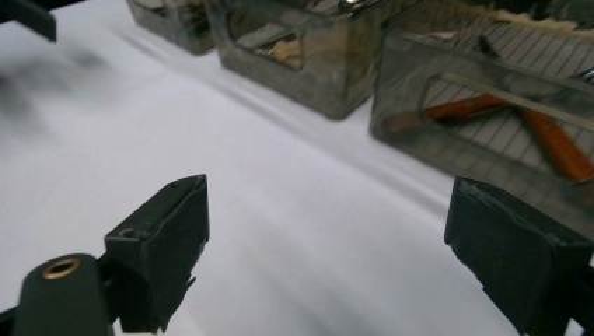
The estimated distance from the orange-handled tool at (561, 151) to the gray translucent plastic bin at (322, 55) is sixteen centimetres.
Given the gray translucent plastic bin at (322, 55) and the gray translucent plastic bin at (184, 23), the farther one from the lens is the gray translucent plastic bin at (184, 23).
